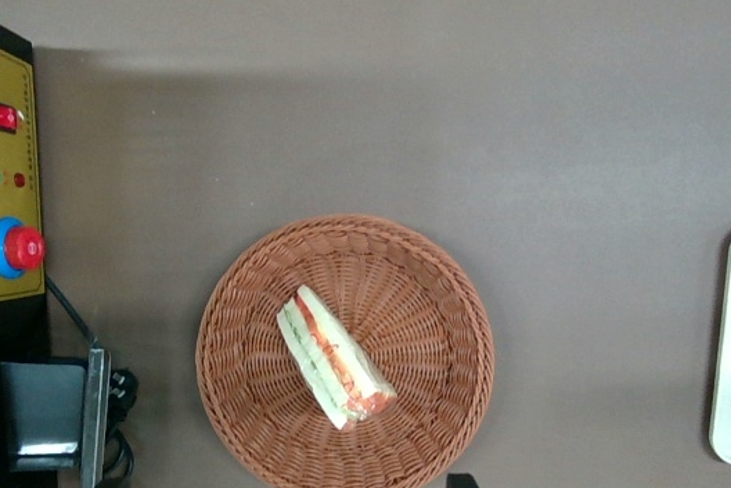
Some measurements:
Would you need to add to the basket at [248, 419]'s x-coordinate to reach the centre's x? yes
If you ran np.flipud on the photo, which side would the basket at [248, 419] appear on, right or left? left
